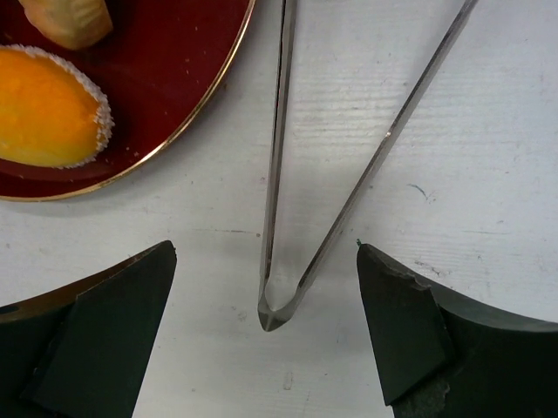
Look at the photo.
To bring the plate at pixel (x=169, y=51) over to the bread at pixel (x=57, y=124), does the robot need to move it down or up in the image?
A: up B: down
B

Which way, left or right, should the plate at pixel (x=169, y=51) be dragged across the image to reach the bread at pixel (x=57, y=124)?
A: left B: right
A

